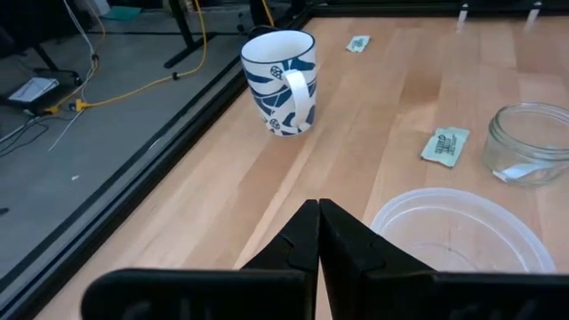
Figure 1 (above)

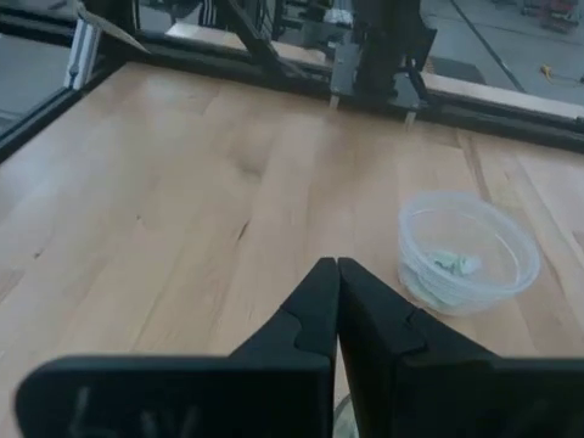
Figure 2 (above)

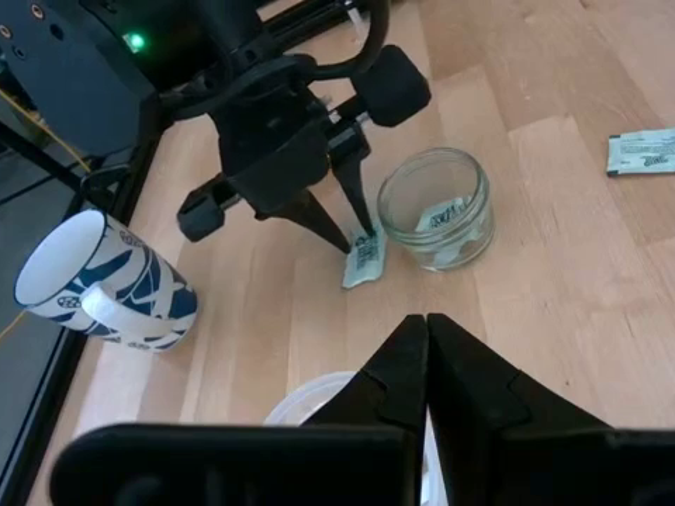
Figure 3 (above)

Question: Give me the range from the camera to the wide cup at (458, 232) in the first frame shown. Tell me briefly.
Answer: The camera is 23.0 centimeters from the wide cup at (458, 232) in the first frame shown.

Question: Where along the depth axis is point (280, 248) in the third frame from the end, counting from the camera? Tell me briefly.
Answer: I'd say 6.7 centimeters.

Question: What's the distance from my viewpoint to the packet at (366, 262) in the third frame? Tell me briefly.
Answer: 34.1 centimeters from the camera.

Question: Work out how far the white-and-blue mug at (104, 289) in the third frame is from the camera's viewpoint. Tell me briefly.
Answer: It's about 32.6 centimeters away.

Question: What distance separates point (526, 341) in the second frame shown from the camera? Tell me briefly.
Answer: The camera is 29.8 centimeters from point (526, 341) in the second frame shown.

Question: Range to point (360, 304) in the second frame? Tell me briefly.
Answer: 8.3 centimeters or so.

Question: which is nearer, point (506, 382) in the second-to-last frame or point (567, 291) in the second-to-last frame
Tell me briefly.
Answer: Point (506, 382) in the second-to-last frame, I think.

